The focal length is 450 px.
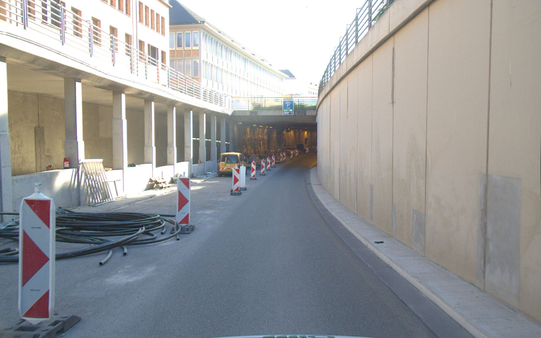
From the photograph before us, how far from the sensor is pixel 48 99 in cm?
2198

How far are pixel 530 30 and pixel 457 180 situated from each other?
2.25 meters

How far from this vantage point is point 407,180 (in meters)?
8.37

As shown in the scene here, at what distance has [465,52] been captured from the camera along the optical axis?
5.89 meters

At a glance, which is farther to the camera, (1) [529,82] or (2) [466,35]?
(2) [466,35]

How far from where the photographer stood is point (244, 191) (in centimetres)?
2270

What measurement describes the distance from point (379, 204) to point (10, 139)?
8.95 meters

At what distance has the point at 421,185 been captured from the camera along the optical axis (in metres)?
7.51

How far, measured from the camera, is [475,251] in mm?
5623

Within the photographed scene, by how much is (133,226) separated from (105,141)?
804 inches

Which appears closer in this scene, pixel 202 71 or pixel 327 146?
pixel 327 146

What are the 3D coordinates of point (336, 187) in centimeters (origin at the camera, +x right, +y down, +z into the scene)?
(255, 84, 1887)

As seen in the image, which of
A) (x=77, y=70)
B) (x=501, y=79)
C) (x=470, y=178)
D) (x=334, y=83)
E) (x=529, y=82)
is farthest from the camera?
(x=334, y=83)

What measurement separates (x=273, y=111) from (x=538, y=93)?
41.3 metres

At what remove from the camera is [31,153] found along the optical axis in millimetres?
20647

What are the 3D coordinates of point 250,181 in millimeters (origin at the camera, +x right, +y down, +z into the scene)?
(-1572, 931, 29833)

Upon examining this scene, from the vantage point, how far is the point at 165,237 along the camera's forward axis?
943cm

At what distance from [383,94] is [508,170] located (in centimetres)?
538

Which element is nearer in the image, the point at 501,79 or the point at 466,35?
the point at 501,79

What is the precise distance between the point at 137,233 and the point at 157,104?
20174mm

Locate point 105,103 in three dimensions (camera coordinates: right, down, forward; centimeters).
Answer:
(-1025, -362, 2749)

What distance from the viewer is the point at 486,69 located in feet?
17.5

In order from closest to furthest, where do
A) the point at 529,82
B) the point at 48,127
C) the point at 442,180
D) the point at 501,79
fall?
the point at 529,82, the point at 501,79, the point at 442,180, the point at 48,127
